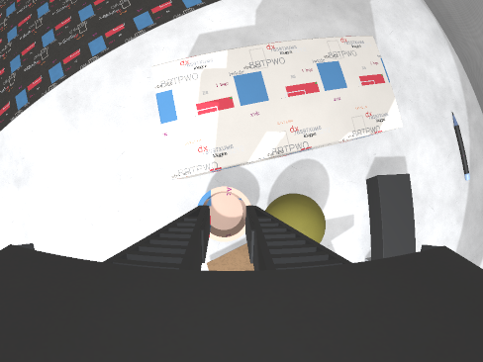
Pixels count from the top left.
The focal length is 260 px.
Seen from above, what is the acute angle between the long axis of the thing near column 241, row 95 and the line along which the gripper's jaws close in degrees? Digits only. 13
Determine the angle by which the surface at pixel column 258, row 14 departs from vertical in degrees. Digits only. 90
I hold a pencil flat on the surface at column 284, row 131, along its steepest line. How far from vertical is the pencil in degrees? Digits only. 90
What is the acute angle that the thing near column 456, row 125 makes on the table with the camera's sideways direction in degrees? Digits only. 73
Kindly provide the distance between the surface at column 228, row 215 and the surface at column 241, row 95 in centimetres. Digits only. 11.6
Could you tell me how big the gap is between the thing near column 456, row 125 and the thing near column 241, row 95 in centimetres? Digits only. 16.8
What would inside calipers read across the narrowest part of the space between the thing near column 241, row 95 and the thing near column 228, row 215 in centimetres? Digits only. 1.4
